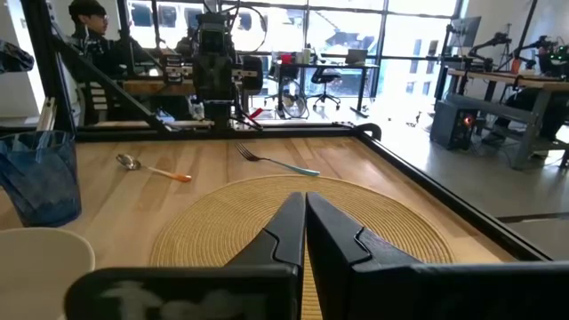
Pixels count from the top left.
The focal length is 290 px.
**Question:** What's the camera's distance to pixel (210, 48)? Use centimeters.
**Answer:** Pixel (210, 48) sits about 54.2 cm away.

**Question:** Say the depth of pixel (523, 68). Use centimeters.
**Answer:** That's 304.3 cm.

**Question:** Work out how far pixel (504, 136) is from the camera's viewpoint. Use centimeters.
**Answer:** Depth: 317.7 cm.

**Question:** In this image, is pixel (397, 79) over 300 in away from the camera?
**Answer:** No

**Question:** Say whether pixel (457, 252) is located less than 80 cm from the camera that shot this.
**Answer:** Yes

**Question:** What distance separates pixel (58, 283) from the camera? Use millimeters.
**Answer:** 284 mm or so.

